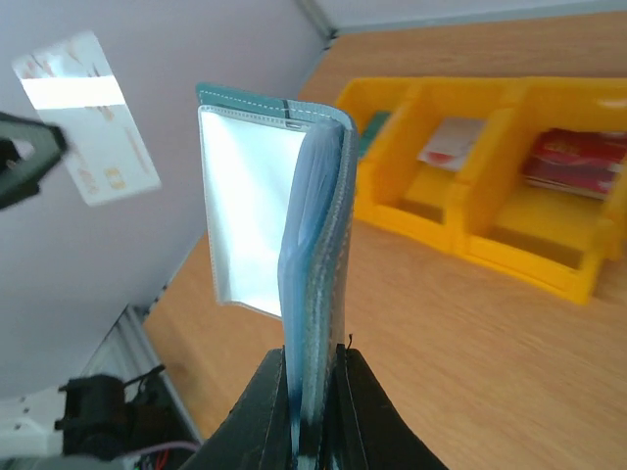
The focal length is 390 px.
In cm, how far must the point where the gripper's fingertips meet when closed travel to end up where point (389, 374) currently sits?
33.2

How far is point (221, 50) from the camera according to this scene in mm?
730

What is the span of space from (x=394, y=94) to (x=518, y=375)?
0.359 metres

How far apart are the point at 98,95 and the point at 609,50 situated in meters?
0.499

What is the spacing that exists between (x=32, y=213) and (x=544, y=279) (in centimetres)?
72.9

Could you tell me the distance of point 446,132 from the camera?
47.0cm

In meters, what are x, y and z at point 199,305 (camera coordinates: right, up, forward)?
(-0.188, -0.125, 0.651)

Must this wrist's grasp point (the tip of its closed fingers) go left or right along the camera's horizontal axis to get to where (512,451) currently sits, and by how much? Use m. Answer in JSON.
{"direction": "right", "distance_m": 0.162}

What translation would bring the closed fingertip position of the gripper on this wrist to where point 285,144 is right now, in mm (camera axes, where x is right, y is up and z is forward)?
(-9, 64, 39)

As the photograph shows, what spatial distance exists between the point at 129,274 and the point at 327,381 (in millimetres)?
780

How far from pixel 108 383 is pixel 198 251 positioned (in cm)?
29.4

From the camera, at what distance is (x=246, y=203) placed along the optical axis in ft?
0.526

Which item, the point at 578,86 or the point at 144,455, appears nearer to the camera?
the point at 578,86

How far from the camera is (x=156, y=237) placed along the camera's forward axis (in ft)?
2.535

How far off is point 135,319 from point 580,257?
0.731 m

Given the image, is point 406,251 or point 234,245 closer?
point 234,245

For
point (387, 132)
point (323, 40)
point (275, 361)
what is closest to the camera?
point (275, 361)

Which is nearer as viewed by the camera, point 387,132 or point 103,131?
point 103,131

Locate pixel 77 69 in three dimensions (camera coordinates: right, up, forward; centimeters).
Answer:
(-12.4, 8.7, 20.4)

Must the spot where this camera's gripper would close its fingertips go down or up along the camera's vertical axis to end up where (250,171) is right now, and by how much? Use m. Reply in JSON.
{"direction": "up", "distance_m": 0.057}

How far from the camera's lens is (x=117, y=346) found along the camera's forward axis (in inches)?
29.52

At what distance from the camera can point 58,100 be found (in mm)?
211

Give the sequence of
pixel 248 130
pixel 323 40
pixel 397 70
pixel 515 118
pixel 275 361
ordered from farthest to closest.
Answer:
pixel 323 40
pixel 397 70
pixel 515 118
pixel 248 130
pixel 275 361

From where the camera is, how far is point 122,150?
218 mm

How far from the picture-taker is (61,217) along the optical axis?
2.163ft

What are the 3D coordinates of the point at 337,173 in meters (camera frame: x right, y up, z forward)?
(0.006, 0.013, 0.085)

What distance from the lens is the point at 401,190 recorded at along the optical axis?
0.480 m
